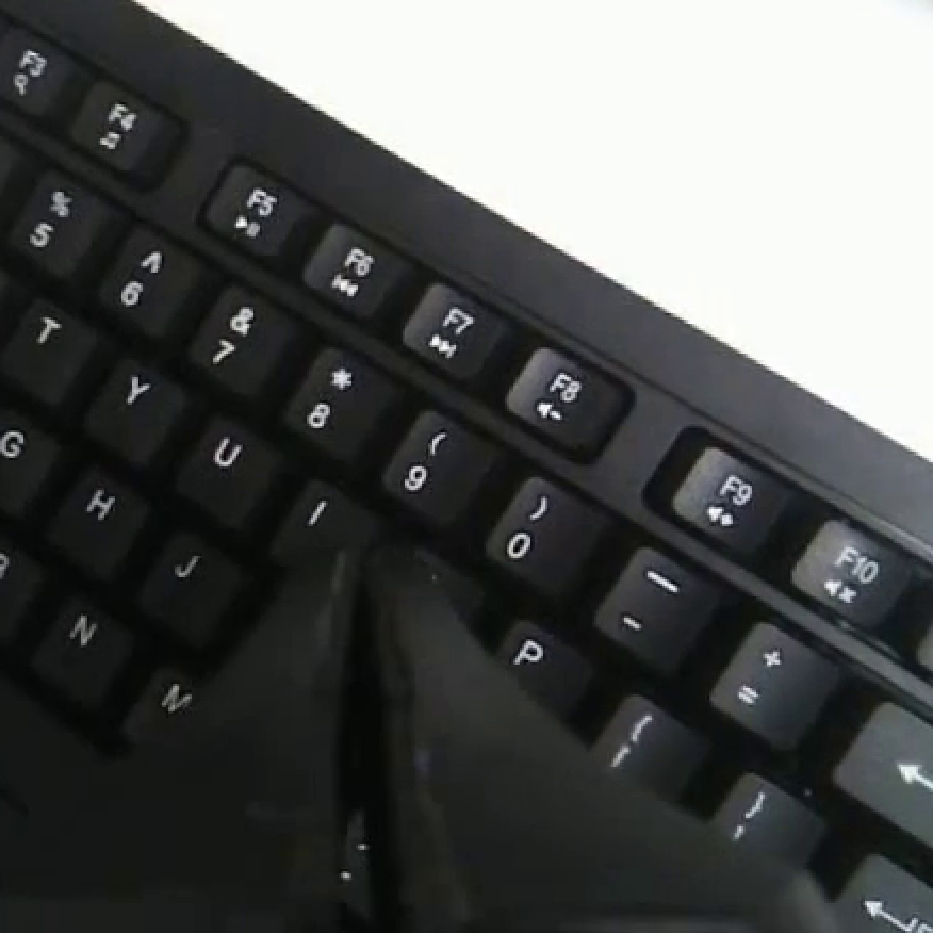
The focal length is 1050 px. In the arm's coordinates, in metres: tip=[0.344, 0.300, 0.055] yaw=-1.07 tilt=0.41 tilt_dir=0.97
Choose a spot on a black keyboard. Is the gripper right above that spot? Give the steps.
Black keyboard: pixel (64, 335)
Spot straight below the gripper: (405, 603)
Error right in the image ≈ -0.058 m
Error up in the image ≈ 0.041 m
Image right, in the arm's axes = (cos(yaw), sin(yaw)) = (cos(-1.07), sin(-1.07)) = (0.480, -0.877)
Image up, in the arm's axes = (-sin(yaw), cos(yaw)) = (0.877, 0.480)
Move = error right × image right + error up × image up = -0.058 × (0.480, -0.877) + 0.041 × (0.877, 0.480) = (0.008, 0.071) m
New position = tip + move = (0.344, 0.300) + (0.008, 0.071) = (0.352, 0.371) m
Distance to move = √(0.008² + 0.071²) = 0.071 m
Lined up (within 0.02 m)? 0.071 ≥ 0.02, so no
